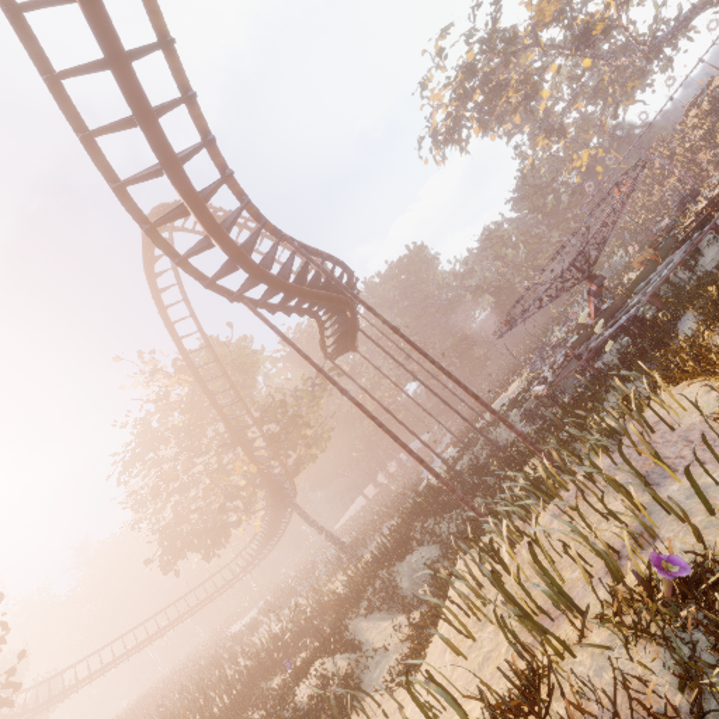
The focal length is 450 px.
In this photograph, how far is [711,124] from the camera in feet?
117

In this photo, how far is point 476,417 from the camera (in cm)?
4048

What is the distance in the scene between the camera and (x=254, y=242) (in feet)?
35.7

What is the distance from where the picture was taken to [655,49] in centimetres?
3874

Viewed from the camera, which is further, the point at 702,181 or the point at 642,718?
the point at 702,181

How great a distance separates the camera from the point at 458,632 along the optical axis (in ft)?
26.7

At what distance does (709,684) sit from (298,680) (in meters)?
14.8

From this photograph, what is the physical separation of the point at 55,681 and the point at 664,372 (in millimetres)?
56309

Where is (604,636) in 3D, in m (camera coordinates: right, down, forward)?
(2.45, 2.77, 4.51)

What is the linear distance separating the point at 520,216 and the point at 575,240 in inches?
422

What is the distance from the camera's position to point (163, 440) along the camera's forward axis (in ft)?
98.1

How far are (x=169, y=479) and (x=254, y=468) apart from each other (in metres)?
5.55

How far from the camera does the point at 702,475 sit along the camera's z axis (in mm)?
6222

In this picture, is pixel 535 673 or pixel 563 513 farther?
pixel 563 513

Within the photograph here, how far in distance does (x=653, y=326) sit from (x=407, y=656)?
12360mm

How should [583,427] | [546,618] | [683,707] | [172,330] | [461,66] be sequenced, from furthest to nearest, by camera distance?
[461,66]
[172,330]
[583,427]
[546,618]
[683,707]

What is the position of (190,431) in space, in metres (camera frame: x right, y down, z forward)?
(-10.28, 4.36, 27.59)

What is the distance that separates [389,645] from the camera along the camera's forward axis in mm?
13483

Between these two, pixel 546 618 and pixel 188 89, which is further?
pixel 188 89

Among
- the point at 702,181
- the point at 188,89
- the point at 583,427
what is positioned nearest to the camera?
the point at 188,89

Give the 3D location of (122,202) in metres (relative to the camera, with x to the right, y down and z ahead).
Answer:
(-4.84, -3.21, 9.22)

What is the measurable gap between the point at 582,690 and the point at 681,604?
1.27 meters

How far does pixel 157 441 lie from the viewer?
2768 centimetres
